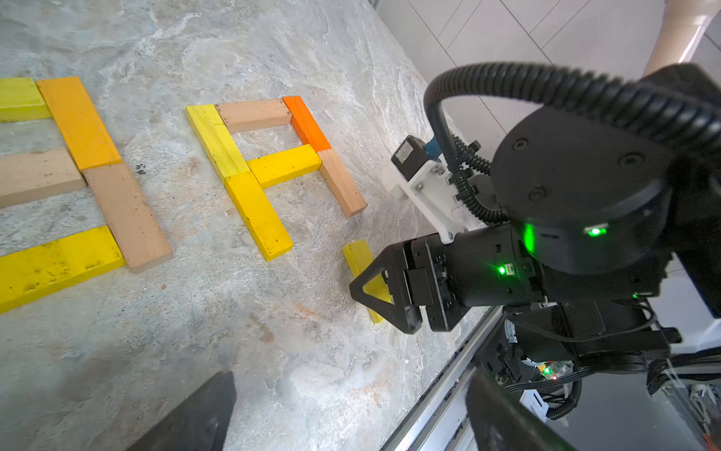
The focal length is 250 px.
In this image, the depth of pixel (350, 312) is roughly 0.271 m.
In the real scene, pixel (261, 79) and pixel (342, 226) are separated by 0.229 m, point to point.
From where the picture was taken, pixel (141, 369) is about 0.181 m away.
